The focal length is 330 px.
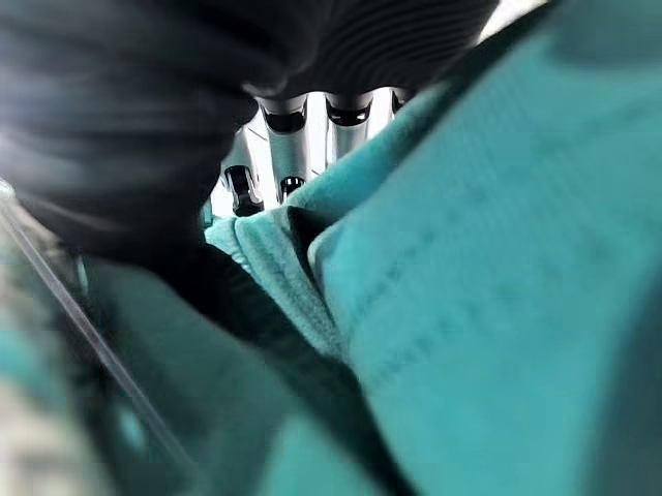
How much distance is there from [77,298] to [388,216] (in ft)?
0.232

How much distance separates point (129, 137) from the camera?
0.228 feet

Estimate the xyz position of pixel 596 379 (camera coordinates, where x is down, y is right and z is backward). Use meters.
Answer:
(0.014, 0.033, -0.038)

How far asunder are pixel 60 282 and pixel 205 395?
1.84 inches

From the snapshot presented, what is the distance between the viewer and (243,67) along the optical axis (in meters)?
0.053

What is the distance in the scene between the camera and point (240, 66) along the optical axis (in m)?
0.052

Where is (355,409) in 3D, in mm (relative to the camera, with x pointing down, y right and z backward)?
(25, 7, -57)

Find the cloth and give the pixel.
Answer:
(464, 258)

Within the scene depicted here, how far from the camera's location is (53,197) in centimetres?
7.7

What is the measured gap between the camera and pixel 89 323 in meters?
0.070

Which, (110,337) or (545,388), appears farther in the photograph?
(110,337)

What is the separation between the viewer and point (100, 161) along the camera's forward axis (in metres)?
0.073

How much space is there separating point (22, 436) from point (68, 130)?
55 mm

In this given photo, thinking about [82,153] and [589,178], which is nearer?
[589,178]

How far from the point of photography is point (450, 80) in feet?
0.208

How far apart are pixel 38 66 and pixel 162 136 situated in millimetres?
26

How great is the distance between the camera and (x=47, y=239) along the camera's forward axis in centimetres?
9.1
